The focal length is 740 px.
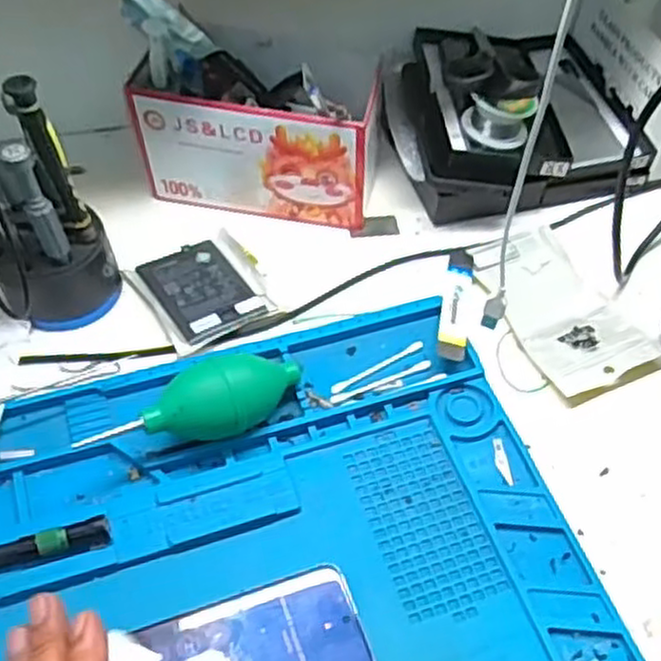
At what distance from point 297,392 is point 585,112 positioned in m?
0.383

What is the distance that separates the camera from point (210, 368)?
0.463 meters

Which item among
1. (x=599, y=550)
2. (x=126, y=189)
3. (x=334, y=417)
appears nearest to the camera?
(x=599, y=550)

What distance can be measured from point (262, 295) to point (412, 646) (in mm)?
283

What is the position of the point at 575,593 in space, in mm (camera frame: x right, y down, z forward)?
(146, 156, 409)

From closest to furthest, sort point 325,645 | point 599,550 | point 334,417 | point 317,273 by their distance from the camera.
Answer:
point 325,645 < point 599,550 < point 334,417 < point 317,273

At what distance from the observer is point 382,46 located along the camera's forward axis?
714 mm

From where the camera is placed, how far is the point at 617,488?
0.463 meters

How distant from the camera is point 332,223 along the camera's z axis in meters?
0.622

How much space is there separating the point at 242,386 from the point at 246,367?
0.044 feet

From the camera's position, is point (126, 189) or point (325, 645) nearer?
point (325, 645)

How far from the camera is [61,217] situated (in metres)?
0.517

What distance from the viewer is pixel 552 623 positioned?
39.8cm

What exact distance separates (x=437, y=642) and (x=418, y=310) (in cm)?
24.5

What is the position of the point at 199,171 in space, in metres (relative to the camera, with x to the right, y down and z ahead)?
(-0.100, -0.120, 0.618)

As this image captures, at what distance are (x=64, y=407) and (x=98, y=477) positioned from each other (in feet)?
0.199

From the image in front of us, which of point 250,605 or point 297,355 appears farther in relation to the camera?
point 297,355

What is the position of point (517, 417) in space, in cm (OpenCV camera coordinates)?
(13.0, 6.0, 49.6)

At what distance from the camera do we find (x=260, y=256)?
0.600 m

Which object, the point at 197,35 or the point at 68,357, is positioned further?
the point at 197,35

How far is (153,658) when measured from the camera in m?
0.385

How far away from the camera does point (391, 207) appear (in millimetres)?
643

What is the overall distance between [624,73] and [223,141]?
35.9 cm
